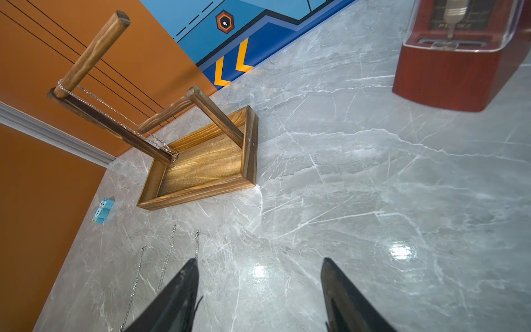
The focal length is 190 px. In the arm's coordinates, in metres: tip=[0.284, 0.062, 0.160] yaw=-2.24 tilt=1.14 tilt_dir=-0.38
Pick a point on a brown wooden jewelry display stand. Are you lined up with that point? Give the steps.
Brown wooden jewelry display stand: at (213, 168)
Going straight down, the gripper lands at: (332, 283)
Error right in the picture ≈ -0.208 m
Error up in the picture ≈ 0.199 m
Picture right, in the arm's axes = (cos(yaw), sin(yaw)) = (cos(-2.24), sin(-2.24)) = (-0.620, -0.784)
Picture up, in the arm's axes = (-sin(yaw), cos(yaw)) = (0.784, -0.620)
Move = error right × picture right + error up × picture up = -0.208 × (-0.620, -0.784) + 0.199 × (0.784, -0.620) = (0.285, 0.040) m
Target = tip + move = (0.284, 0.062) + (0.285, 0.040) = (0.569, 0.102) m
Length of the move = √(0.285² + 0.040²) = 0.288 m
Lined up (within 0.02 m)? 0.288 ≥ 0.02, so no
